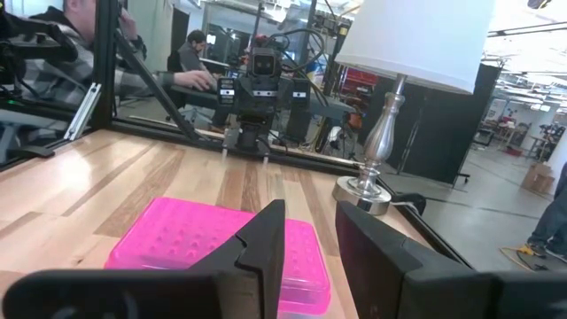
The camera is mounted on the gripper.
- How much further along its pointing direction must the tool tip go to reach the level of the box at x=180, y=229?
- Around 0.164 m forward.
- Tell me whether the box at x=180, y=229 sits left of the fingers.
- Yes
